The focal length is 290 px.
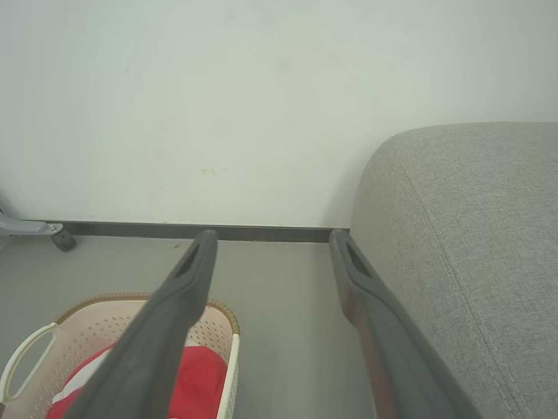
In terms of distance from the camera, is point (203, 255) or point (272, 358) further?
point (272, 358)

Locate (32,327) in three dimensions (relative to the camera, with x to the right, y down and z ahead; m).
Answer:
(-0.530, 0.254, 0.591)

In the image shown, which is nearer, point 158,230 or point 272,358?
point 272,358

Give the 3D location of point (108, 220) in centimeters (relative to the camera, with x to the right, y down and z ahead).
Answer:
(-46.3, 3.0, 78.7)

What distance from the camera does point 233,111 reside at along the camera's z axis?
0.56m

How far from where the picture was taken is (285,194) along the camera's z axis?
65.5 centimetres

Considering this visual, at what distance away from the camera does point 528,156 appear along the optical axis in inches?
12.20

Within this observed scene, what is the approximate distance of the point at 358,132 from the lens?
54.9 cm

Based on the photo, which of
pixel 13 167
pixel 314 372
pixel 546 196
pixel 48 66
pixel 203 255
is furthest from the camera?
pixel 13 167

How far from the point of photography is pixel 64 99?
1.969 feet

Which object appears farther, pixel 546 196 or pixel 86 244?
pixel 86 244

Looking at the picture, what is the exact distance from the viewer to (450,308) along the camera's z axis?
21.4 cm

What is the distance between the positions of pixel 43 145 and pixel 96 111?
19.1cm

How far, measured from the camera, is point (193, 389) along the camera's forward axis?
36.7 centimetres

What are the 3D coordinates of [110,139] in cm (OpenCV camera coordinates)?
(-36.5, -15.2, 63.9)

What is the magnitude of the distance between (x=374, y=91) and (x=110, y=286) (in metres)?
0.70

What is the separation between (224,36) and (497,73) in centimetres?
44.4

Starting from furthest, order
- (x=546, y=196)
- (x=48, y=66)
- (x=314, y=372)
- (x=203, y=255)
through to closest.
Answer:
(x=48, y=66)
(x=314, y=372)
(x=546, y=196)
(x=203, y=255)

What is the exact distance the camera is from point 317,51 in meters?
0.48

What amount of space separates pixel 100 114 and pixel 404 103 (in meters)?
0.60

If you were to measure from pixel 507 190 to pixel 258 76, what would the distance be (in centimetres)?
41.6

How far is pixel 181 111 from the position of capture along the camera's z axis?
57.9 centimetres

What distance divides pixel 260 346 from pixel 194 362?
0.547 feet
